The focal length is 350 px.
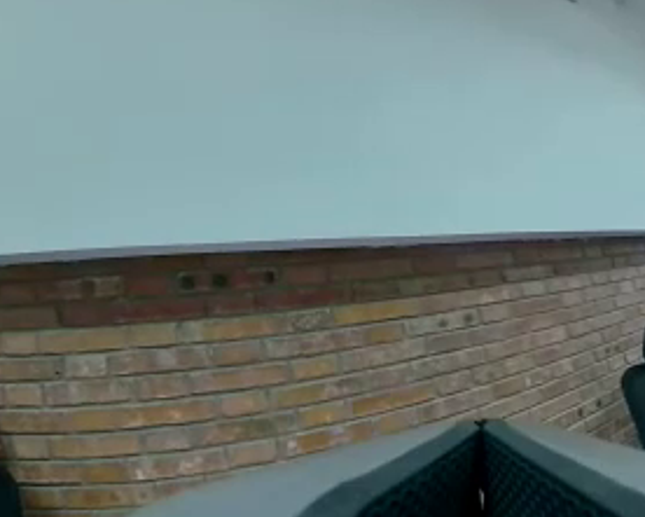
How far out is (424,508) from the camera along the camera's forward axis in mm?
79

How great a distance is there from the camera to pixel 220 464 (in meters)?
0.821

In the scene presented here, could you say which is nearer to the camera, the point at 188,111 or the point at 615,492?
the point at 615,492

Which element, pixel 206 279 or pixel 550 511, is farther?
pixel 206 279

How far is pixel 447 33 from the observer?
1.056 m

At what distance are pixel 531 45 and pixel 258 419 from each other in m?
1.619

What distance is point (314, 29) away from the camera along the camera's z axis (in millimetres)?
959

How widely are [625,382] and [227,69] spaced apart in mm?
1495

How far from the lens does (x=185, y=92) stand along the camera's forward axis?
0.856m

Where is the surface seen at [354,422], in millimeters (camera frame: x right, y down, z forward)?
(58, 414, 875)

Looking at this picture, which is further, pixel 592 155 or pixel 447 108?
pixel 592 155

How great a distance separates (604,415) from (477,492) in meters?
1.388

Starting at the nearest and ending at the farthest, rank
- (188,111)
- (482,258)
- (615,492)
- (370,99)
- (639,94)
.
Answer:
(615,492)
(188,111)
(370,99)
(482,258)
(639,94)

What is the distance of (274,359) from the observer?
89.3 cm

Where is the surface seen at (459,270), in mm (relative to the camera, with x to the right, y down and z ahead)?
(401, 36, 1010)

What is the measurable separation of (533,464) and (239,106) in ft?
3.070

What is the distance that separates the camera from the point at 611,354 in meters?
1.020

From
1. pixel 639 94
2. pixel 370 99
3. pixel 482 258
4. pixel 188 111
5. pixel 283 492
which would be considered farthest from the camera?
pixel 639 94

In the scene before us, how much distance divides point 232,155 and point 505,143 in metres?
0.792

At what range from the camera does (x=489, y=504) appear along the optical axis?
8.6cm

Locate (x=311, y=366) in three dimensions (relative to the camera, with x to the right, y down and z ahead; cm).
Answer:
(-3.5, 26.4, 89.9)

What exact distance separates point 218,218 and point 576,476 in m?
0.808

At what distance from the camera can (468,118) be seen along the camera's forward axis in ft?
3.218
